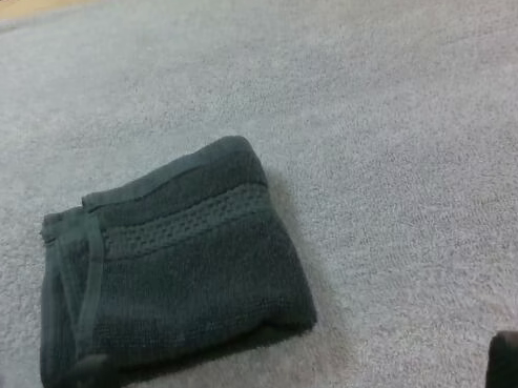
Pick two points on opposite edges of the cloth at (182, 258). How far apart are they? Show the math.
Real span ~ 14.3 cm
Edges: (42, 299), (285, 229)
Span in pixels = sqrt((285 - 42)**2 + (299 - 229)**2) = 253 px
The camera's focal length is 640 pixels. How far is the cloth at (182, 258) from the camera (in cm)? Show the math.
Depth = focal length * real span / span in pixels = 640 * 14.3 / 253 = 36.2 cm
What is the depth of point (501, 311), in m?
0.341
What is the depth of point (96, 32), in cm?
58.9
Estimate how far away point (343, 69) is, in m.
0.489
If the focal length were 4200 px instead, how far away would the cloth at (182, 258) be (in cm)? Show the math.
Depth = focal length * real span / span in pixels = 4200 * 14.3 / 253 = 237.4 cm
